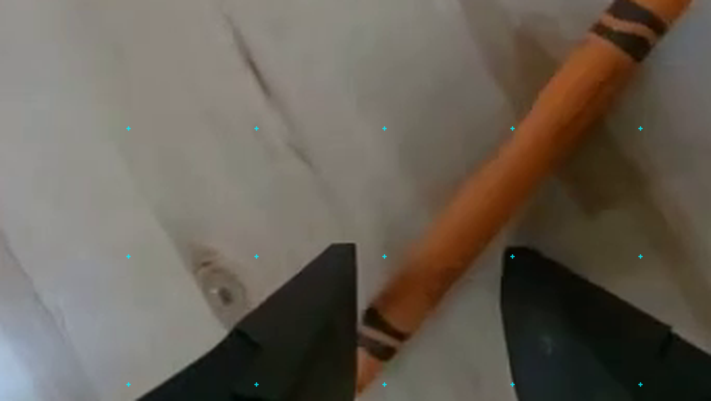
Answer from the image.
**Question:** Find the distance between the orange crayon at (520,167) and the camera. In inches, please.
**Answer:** about 3.9 inches

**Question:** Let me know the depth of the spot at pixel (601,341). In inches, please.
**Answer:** about 2.9 inches

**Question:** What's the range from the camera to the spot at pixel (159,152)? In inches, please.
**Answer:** about 4.8 inches

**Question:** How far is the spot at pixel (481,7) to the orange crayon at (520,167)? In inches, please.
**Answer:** about 1.0 inches

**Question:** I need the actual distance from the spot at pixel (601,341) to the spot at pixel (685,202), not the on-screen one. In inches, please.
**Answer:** about 1.5 inches

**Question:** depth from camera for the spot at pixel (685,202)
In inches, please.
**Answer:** about 3.9 inches

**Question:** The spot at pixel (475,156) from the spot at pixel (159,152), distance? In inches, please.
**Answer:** about 2.2 inches

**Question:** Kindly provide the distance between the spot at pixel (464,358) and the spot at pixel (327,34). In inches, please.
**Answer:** about 2.3 inches

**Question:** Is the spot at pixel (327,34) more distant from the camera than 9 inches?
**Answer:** no

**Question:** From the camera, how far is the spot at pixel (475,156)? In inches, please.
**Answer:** about 4.2 inches

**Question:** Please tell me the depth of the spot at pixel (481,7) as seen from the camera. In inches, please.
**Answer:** about 4.0 inches

